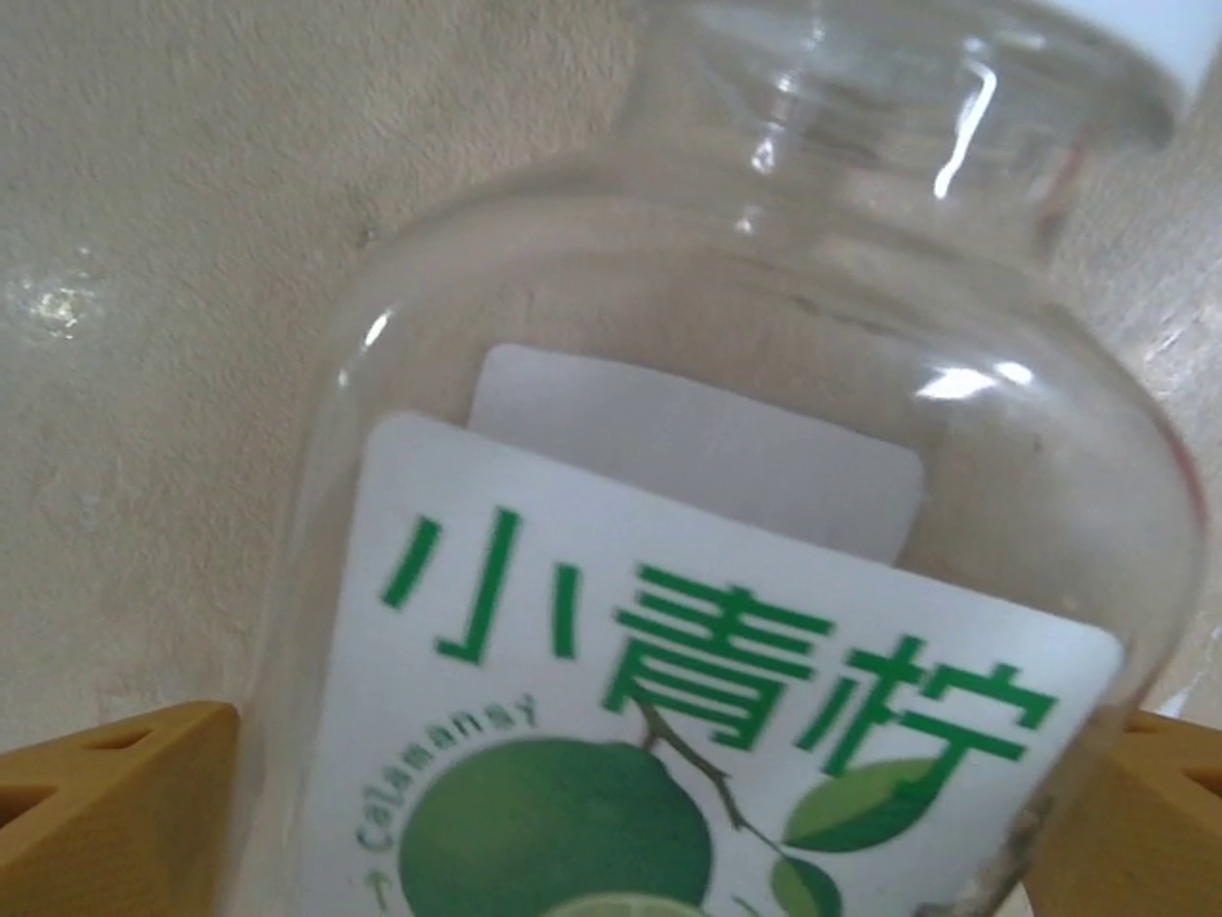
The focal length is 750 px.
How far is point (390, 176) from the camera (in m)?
0.08
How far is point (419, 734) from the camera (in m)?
0.06
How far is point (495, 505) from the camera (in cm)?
5.8
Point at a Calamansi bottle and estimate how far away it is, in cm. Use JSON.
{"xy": [726, 574], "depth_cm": 5.7}
